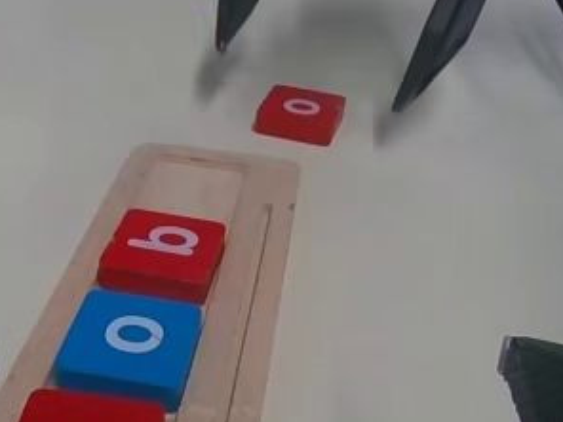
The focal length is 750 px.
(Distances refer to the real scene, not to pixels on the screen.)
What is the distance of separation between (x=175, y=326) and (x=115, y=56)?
206 mm

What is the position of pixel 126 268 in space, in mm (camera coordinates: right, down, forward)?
(-42, 16, 199)

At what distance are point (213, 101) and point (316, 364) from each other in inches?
6.22

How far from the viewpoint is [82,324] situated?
0.180m

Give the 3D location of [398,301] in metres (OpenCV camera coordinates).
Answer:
(0.034, 0.027, 0.223)

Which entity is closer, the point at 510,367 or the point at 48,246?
the point at 510,367

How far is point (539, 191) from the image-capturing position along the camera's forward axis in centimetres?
29.0

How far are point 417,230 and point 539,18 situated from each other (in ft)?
0.862

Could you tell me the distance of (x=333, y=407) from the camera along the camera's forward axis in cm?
18.3

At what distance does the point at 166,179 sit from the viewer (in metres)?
0.258

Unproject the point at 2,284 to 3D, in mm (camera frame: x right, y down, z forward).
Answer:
(-79, 21, 206)

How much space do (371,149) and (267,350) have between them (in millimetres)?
131

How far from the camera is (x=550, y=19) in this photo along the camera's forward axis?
467 mm

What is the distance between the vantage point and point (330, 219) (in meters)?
0.258

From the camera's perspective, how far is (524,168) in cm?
30.5

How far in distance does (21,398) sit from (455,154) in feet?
0.659

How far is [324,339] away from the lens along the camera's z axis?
205mm

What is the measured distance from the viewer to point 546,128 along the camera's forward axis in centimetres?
33.8

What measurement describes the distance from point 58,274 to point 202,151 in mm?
80
